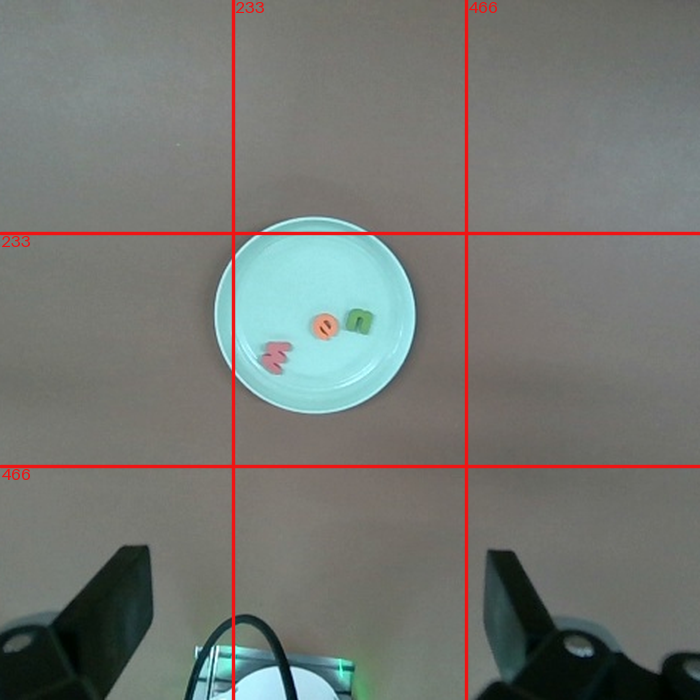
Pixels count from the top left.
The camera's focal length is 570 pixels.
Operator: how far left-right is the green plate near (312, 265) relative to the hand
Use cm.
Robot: left 3.4 centimeters
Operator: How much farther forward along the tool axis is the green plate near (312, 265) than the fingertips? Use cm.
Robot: approx. 42.0 centimeters
